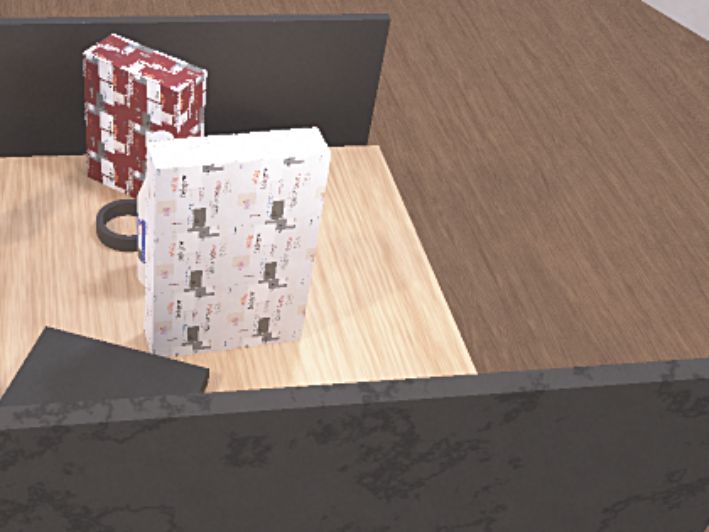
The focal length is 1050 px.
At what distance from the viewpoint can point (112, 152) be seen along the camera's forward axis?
61.44 inches

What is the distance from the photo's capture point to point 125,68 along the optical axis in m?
1.461

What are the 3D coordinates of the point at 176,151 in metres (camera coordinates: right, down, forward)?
(-0.201, -0.129, 1.179)

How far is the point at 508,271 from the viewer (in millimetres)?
2633

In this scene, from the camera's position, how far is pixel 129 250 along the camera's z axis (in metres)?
1.495

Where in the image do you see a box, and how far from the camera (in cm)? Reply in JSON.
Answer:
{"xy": [232, 238], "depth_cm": 125.2}

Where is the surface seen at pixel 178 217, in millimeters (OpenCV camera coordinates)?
(-204, -57, 1203)

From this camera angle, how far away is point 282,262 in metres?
1.305

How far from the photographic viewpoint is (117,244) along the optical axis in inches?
58.53

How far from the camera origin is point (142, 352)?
1.312 metres

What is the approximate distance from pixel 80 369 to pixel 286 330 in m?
0.278

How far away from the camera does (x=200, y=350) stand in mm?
1359
